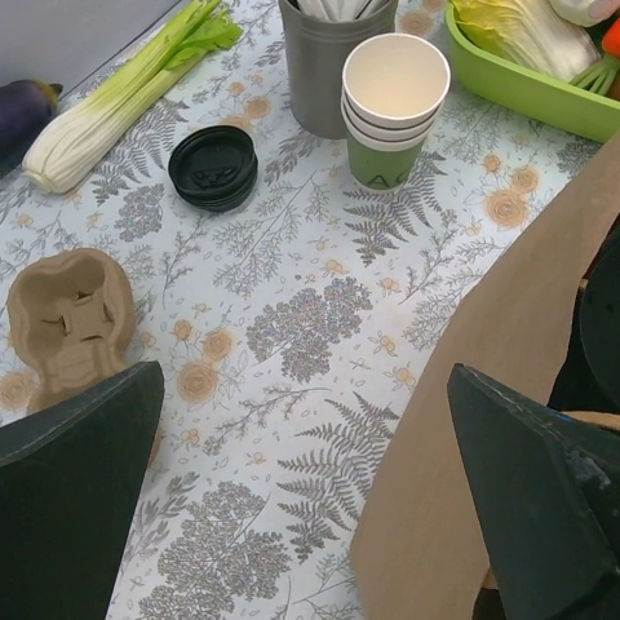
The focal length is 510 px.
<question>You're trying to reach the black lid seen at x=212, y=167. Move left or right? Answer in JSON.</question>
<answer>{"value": "left"}</answer>
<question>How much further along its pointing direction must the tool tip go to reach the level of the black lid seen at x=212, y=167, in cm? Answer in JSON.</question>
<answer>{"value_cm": 37.9}</answer>
